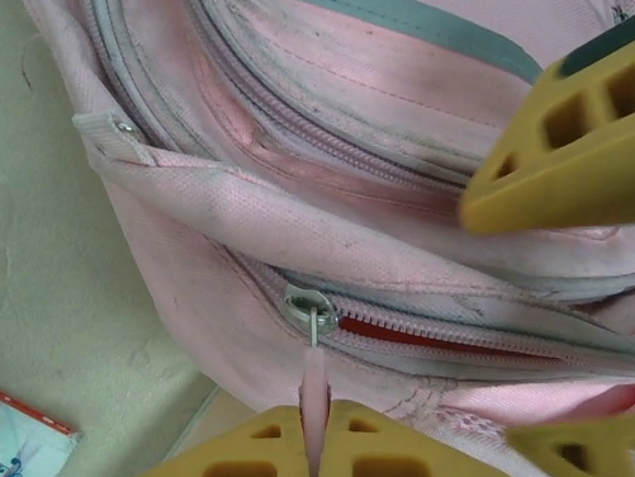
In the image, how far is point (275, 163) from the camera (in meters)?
0.129

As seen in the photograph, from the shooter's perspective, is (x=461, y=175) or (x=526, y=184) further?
(x=461, y=175)

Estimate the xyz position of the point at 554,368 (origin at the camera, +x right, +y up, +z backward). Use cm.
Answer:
(5.8, -3.2, -12.0)

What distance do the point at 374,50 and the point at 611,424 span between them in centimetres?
11.2

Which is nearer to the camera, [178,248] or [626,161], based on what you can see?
[626,161]

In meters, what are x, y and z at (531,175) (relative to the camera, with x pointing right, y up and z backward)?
(0.045, 0.013, -0.105)

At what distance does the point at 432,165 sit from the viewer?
0.138 m

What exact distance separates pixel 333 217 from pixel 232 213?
2.1 cm

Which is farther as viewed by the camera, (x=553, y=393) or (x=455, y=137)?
(x=455, y=137)

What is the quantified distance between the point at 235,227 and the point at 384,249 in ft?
0.103

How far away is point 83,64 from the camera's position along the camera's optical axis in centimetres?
11.9

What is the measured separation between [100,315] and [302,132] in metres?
0.115

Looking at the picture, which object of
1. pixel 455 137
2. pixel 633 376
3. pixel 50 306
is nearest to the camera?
pixel 633 376

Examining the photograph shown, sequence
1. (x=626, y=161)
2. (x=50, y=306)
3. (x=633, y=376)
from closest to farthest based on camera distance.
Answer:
(x=626, y=161), (x=633, y=376), (x=50, y=306)

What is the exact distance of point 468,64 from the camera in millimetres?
160

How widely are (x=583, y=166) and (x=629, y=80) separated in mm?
18

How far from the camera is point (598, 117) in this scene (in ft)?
0.336

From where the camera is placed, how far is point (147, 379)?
0.187 metres

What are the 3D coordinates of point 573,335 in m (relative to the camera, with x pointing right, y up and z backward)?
(0.060, -0.023, -0.116)

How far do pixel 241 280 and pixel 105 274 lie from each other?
0.096m

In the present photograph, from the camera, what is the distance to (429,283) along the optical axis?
103mm

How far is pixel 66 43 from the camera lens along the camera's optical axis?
0.122 meters

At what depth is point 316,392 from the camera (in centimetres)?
8.6
